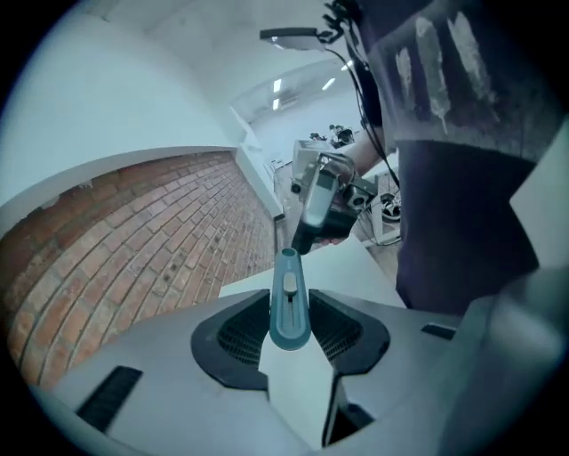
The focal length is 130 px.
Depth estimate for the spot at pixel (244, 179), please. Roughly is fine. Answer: 181cm.
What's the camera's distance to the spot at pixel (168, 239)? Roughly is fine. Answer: 46cm.
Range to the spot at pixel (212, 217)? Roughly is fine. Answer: 81cm.
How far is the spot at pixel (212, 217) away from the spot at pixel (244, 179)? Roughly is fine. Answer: 117cm.
